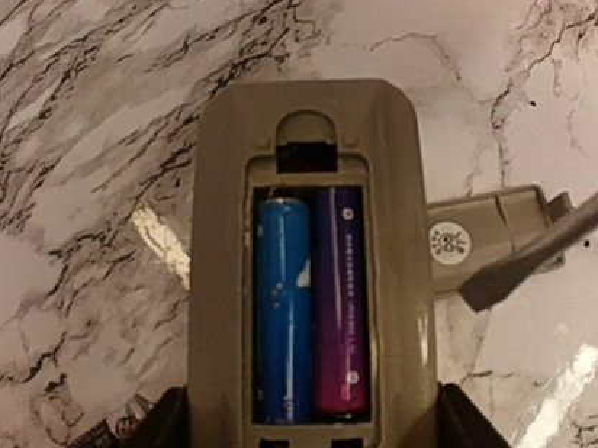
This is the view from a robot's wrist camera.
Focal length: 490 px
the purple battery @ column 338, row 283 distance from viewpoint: 8.7 cm.
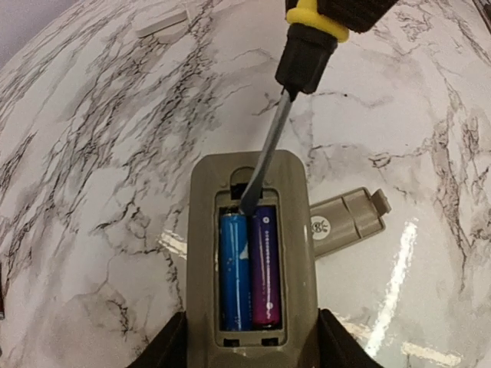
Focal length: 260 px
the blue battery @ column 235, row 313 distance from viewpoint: 8.0 cm.
